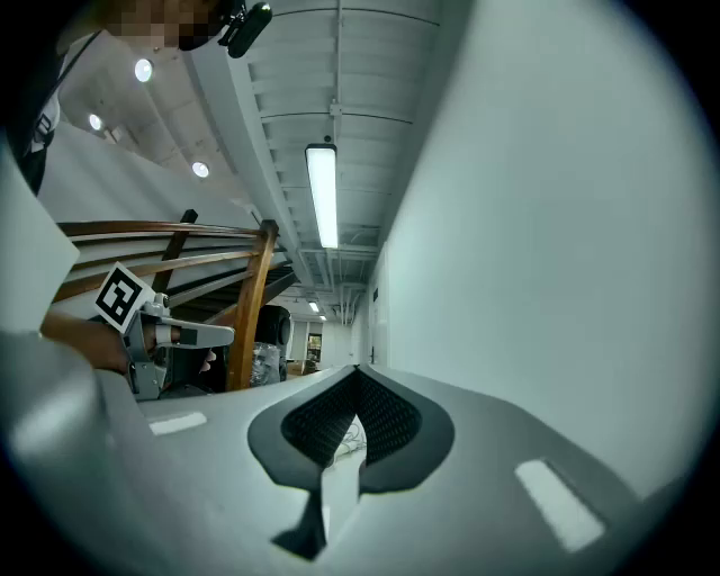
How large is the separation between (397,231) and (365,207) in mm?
640

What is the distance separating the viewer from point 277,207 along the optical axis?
147.1 centimetres

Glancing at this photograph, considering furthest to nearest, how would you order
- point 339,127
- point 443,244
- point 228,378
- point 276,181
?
point 276,181 > point 228,378 > point 339,127 > point 443,244

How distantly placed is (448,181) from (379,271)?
131.9 cm

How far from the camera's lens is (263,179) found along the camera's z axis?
116.4 centimetres

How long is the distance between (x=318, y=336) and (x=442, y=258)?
4522 millimetres

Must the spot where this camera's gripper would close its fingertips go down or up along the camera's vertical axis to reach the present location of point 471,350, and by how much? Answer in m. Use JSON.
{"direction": "down", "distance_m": 0.147}

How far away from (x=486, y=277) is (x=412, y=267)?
1.839ft

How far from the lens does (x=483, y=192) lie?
394 mm

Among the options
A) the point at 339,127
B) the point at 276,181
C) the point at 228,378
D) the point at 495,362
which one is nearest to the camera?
the point at 495,362

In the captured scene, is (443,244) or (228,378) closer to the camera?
(443,244)

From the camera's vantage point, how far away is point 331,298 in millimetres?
3621

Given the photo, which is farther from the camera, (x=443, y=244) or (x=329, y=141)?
(x=329, y=141)

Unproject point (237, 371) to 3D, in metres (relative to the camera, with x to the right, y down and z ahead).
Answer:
(-0.951, 0.712, 1.119)

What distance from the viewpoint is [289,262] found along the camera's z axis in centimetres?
240.0

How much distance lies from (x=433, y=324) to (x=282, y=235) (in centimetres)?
183.6

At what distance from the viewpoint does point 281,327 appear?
8.540 feet

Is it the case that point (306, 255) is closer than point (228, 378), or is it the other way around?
point (228, 378)

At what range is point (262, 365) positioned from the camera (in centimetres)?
160.2

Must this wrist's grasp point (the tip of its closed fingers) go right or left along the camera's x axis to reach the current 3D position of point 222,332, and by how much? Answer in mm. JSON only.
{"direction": "left", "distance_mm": 168}

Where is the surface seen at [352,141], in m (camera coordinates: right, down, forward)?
(-0.028, -1.078, 1.075)

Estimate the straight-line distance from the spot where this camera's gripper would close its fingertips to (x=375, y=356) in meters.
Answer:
1.908

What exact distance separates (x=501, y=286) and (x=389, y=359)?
1.074 meters

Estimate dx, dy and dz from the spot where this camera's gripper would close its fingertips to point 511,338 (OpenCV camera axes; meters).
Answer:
(0.361, 0.073, 0.195)

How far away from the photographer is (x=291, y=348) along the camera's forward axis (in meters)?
4.535

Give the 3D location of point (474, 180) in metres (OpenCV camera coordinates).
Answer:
(0.370, -0.323, 0.426)

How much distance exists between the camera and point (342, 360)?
4.323 metres
